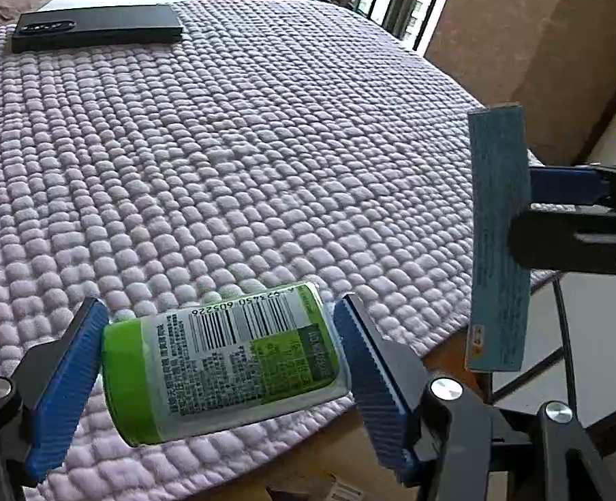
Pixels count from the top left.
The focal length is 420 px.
Input: Need depth of the tall thin slab at <498, 238> from the camera. Reply in plain English.
Output: 131 mm, roughly.
Input: dist the purple quilt at <84, 185> to the tall thin slab at <498, 238>? Reply in plain English.
Output: My estimate is 203 mm.
Input: Going by depth from the camera, is the dark phone at <99, 28> the nearer one relative to the purple quilt at <84, 185>? Reply YES or NO.
Output: NO
Input: For this image, determine the depth of the green bottle at <221, 364>. Reply in plain English.
Output: The depth is 97 mm.
Input: From where the camera stands, is the spot at pixel <372, 339> or the spot at pixel <488, 157> closer? Reply in plain English.
Output: The closer one is the spot at pixel <372, 339>.
Input: In terms of depth, which comes first from the camera: the spot at pixel <456, 120> or the spot at pixel <523, 188>? Reply in plain English.
Output: The spot at pixel <523, 188>, it seems.
Input: At what distance from the camera does the spot at pixel <47, 165> appear? Reply in plain English.
Output: The camera is 203 mm from the spot at pixel <47, 165>.
